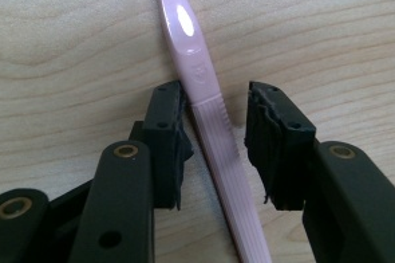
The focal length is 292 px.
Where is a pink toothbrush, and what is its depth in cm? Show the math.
Position in the image: (206, 108)
Edges: (190, 106), (222, 96)
Apparent size = sqrt((222 - 190)^2 + (106 - 96)^2) = 34 px
True size: about 1.0 cm
Distance from the camera = focal length * true size / apparent size = 292 * 1.0 / 34 = 8.6 cm
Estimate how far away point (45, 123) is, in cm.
10.1
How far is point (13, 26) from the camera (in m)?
0.094
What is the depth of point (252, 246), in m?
0.106
